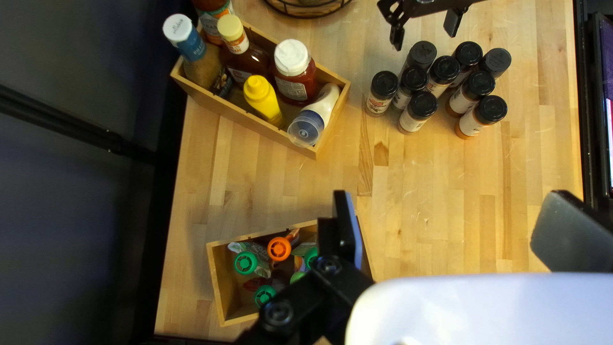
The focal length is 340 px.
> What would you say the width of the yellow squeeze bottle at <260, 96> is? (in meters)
About 0.040 m.
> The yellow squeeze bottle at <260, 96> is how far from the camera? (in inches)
It's 20.6 in away.
